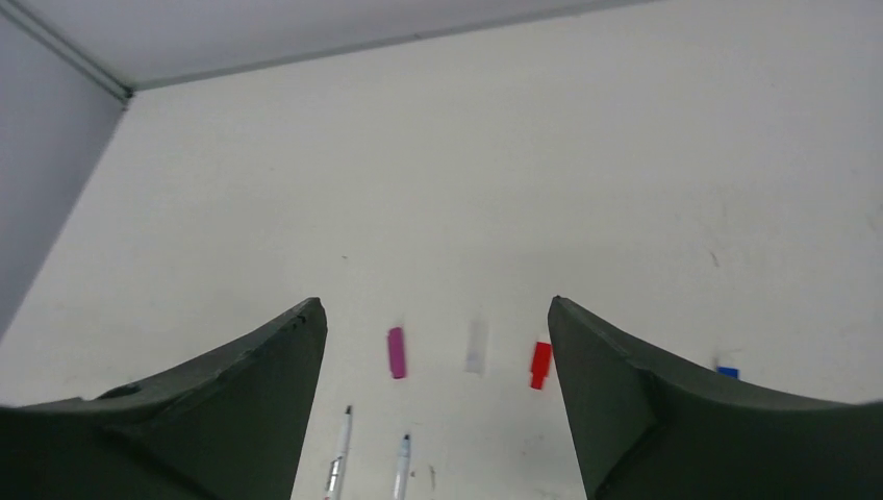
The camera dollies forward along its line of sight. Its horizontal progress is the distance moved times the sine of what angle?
32°
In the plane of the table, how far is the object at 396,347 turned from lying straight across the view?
88°
